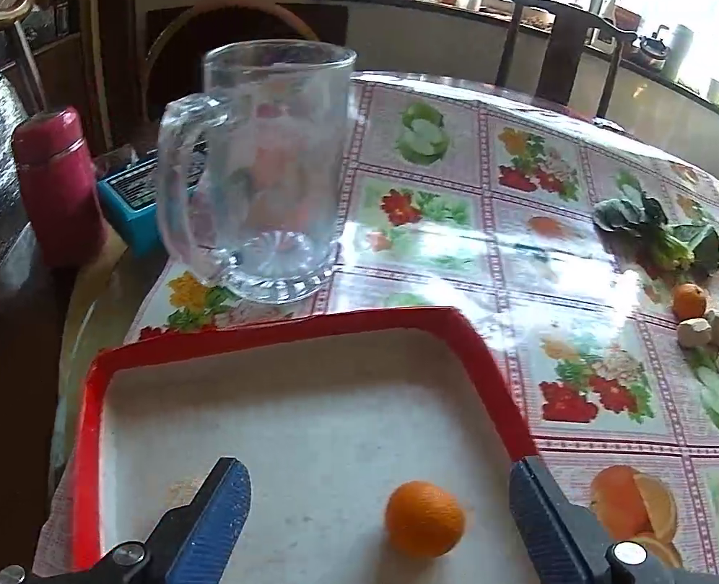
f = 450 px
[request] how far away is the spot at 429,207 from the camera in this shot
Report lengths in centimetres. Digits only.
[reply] 37.1
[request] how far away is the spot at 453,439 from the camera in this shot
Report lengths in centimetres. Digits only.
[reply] 21.6
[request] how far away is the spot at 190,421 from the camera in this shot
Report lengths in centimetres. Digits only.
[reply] 20.8
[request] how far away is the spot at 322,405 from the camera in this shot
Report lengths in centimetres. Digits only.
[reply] 22.4
